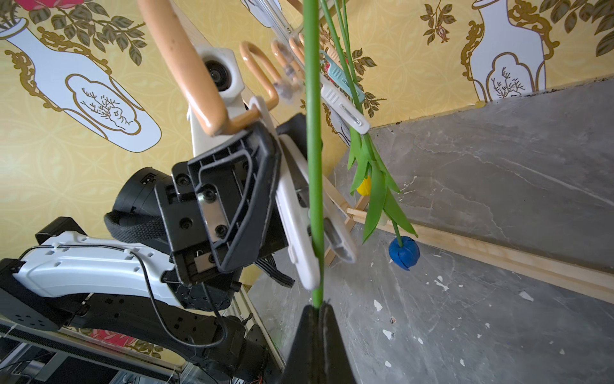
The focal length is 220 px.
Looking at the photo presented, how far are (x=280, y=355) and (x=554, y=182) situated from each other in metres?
0.57

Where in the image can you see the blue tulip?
(403, 252)

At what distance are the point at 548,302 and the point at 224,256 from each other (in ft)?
1.22

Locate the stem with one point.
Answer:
(313, 133)

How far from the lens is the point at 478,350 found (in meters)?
0.27

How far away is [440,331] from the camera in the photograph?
1.019 ft

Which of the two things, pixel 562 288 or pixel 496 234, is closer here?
pixel 562 288

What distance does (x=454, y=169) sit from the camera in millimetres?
473

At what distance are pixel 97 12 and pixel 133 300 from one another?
0.63 m

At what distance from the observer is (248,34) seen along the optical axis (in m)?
0.69

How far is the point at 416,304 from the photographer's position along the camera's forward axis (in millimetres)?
353

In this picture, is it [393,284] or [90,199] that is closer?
[393,284]

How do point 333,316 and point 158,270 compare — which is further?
point 158,270

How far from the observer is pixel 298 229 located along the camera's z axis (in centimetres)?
9.5

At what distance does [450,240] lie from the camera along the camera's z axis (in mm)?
338

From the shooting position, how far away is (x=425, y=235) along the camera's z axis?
0.37 metres

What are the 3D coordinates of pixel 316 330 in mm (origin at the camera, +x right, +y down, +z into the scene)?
(1, 46, 78)

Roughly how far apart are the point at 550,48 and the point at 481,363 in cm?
55.5

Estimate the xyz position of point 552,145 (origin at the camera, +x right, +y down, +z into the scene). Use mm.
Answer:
(411, -77, 372)
